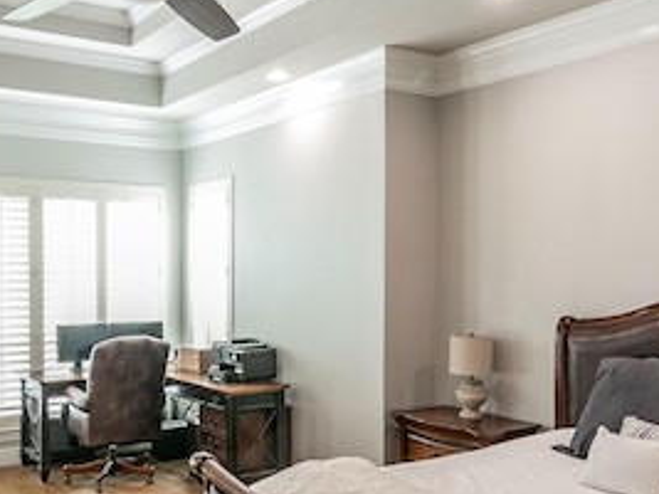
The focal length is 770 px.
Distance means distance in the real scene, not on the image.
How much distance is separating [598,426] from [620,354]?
1.64 ft

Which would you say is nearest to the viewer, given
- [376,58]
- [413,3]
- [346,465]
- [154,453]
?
[346,465]

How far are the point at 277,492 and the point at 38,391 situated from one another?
3.36 meters

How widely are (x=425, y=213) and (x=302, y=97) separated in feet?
3.82

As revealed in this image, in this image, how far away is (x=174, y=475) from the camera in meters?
5.48

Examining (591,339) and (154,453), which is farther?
(154,453)

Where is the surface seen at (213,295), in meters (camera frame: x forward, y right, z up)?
(6.11, -0.94, -0.39)

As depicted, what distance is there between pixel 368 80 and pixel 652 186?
1664 mm

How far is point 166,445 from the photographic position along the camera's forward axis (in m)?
5.89

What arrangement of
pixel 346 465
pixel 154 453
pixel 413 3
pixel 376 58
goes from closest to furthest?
1. pixel 346 465
2. pixel 413 3
3. pixel 376 58
4. pixel 154 453

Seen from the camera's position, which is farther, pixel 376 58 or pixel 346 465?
pixel 376 58

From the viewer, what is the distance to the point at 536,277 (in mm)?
4199

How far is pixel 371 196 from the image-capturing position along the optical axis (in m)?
4.59

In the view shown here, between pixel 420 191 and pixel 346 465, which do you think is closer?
pixel 346 465

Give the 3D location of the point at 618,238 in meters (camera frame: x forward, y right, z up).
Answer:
(3.87, 1.37, 0.03)

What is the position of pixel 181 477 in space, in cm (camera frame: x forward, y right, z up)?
(541, -108, -168)

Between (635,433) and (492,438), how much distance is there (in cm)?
92

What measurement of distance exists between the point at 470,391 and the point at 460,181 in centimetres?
124

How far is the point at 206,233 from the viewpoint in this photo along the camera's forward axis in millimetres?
6207

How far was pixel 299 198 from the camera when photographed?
5184 millimetres

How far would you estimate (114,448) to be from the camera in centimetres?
532

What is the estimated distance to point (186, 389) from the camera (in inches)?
211

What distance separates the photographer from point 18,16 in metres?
3.32
